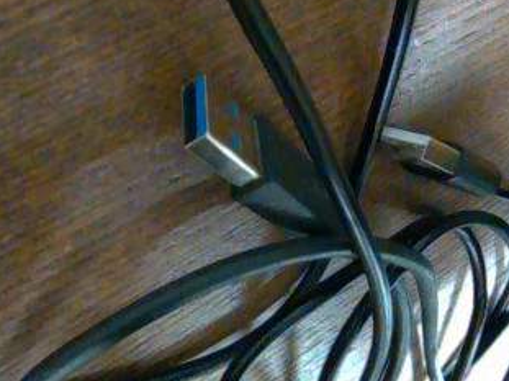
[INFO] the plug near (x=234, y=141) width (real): 12 mm
